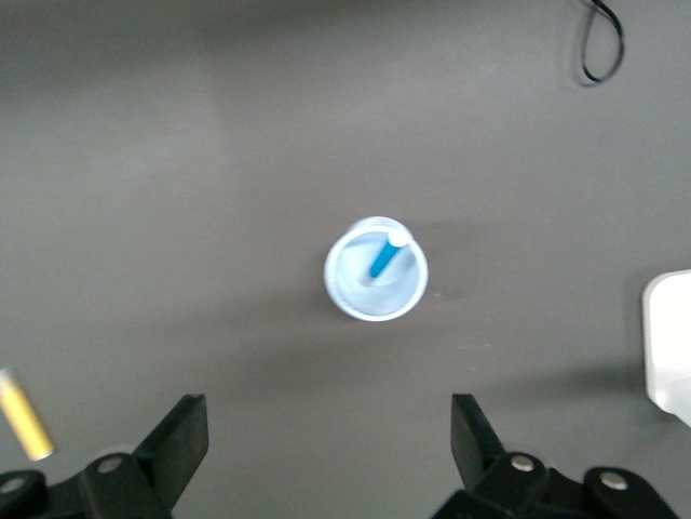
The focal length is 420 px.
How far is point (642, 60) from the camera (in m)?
0.416
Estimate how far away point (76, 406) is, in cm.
54.6
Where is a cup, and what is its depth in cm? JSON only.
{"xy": [387, 296], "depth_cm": 43.5}
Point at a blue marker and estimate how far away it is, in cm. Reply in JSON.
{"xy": [400, 238], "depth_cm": 35.4}
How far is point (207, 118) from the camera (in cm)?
45.4
